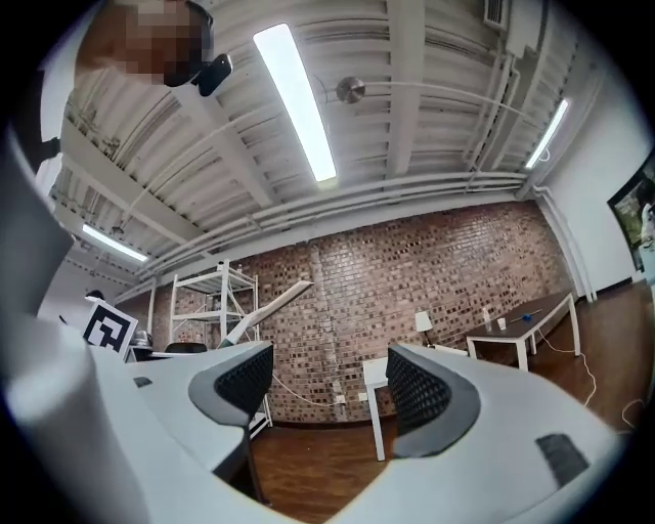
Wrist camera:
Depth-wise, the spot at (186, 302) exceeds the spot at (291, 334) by 0.49 meters.
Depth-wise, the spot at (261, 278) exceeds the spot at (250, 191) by 0.53 meters.
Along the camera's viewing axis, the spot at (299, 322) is 1.75 meters out.
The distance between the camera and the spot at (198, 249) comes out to 2.08 meters.
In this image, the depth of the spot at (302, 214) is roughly 1.86 meters.
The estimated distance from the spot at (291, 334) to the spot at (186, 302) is 2.22 meters.
